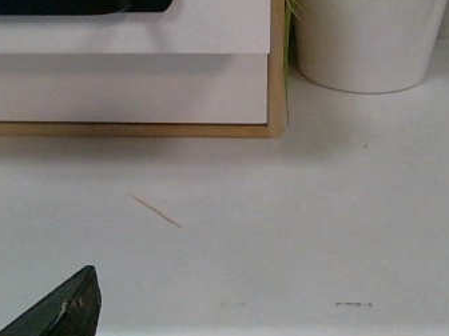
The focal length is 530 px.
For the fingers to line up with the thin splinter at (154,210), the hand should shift 3 in to the left.
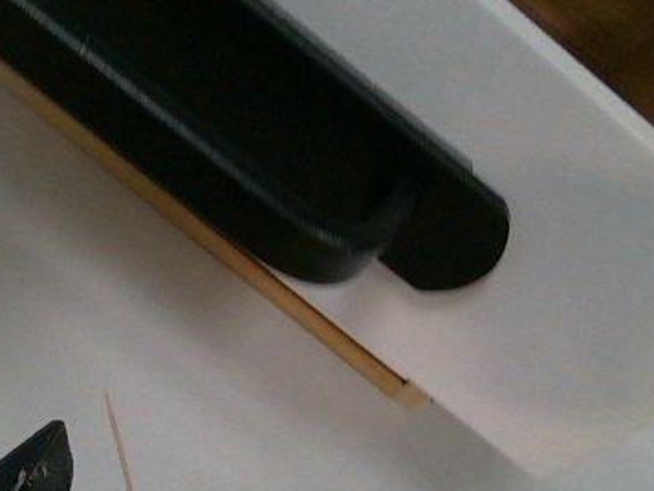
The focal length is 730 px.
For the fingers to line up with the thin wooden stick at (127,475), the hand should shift 3 in to the left.
